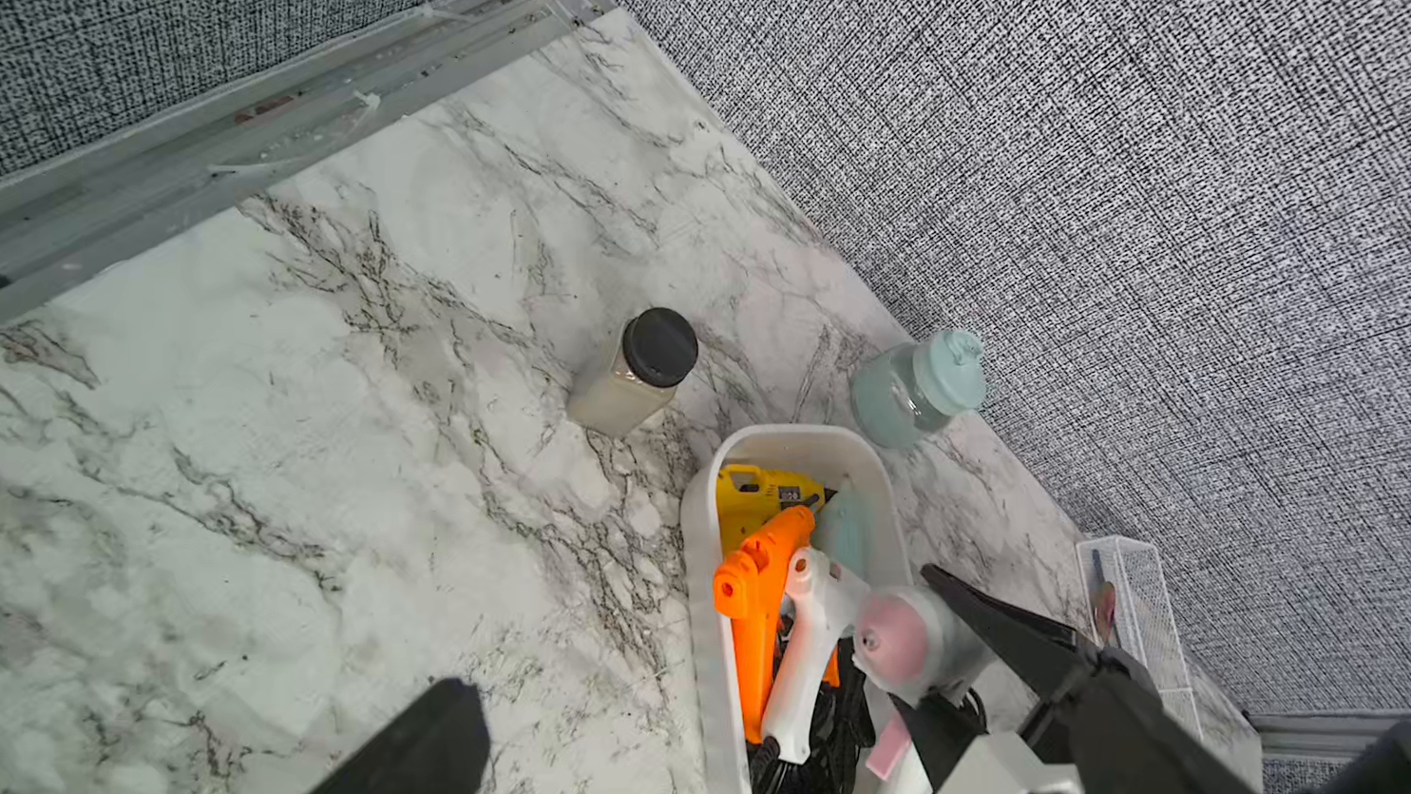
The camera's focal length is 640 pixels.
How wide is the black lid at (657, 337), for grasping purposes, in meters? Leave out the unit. 0.041
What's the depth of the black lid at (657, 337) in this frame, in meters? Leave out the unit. 0.366
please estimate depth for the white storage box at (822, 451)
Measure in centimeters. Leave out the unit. 48.6
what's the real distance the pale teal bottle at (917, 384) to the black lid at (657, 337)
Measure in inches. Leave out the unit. 9.8
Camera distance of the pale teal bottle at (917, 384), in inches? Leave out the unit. 20.7
